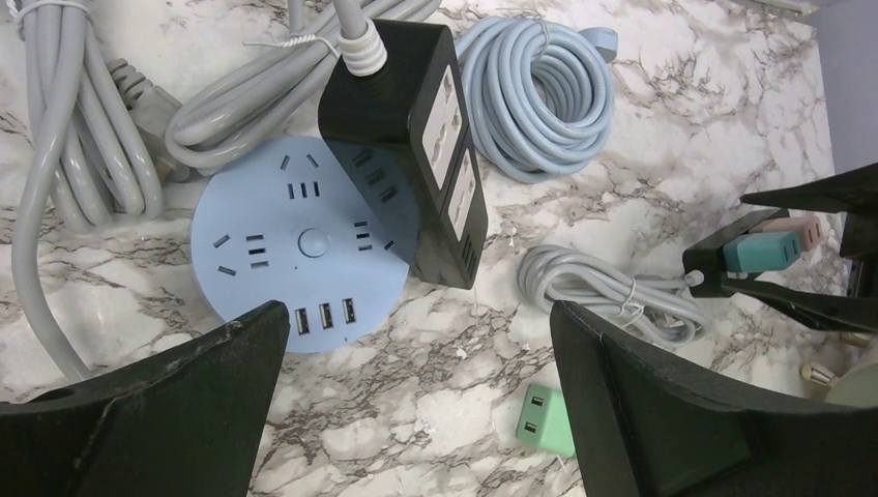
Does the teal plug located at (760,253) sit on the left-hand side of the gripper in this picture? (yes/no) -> no
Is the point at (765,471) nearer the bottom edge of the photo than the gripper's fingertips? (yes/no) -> yes
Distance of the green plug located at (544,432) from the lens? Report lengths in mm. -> 297
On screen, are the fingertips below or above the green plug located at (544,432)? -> above
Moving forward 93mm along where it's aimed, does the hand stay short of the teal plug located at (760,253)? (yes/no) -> yes
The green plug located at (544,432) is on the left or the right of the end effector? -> right
